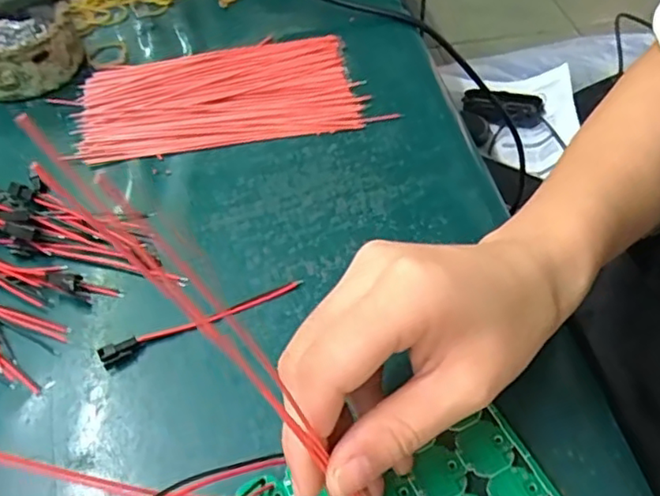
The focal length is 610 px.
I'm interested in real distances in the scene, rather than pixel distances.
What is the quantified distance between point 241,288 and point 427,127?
0.163 meters

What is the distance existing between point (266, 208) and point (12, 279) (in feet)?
0.460

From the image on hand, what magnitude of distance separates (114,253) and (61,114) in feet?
0.485

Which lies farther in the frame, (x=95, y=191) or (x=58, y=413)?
(x=95, y=191)

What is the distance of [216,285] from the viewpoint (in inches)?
12.58

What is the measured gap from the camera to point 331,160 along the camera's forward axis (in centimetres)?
37.4

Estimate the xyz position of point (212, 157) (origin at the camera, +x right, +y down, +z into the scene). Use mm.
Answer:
(-74, -57, 385)

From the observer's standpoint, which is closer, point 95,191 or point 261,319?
point 261,319

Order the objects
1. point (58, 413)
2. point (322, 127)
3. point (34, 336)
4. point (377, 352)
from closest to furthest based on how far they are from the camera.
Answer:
point (377, 352), point (58, 413), point (34, 336), point (322, 127)

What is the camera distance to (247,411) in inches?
10.75

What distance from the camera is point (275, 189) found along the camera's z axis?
0.361 m

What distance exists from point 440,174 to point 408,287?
17.9cm

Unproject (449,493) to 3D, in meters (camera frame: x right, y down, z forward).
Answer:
(0.046, 0.095, 0.237)

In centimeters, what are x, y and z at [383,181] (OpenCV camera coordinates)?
(3.1, -3.9, 35.8)

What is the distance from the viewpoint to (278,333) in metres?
0.299

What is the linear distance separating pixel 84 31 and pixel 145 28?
0.053 metres

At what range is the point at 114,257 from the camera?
33.4 centimetres

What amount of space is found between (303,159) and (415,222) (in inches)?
3.31

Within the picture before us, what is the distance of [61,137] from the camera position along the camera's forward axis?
1.320ft

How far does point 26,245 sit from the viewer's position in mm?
336

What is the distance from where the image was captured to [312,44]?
1.448 feet

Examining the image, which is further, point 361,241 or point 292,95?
point 292,95

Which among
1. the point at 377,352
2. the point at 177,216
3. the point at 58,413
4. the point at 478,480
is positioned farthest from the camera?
the point at 177,216
